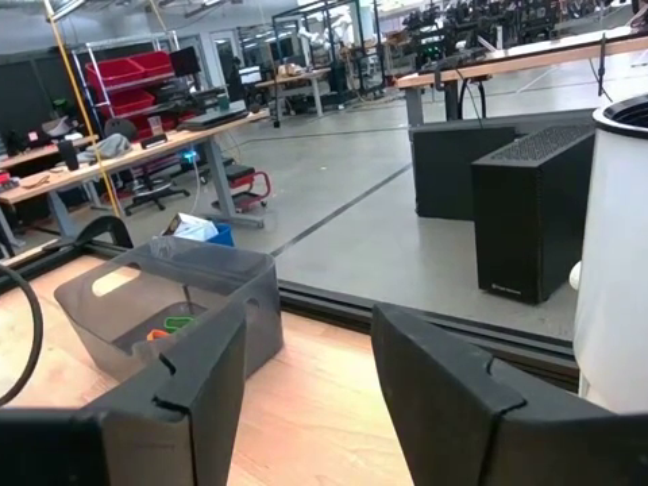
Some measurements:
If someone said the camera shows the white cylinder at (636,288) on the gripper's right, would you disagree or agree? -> agree
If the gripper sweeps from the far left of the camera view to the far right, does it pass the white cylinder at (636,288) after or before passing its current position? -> after
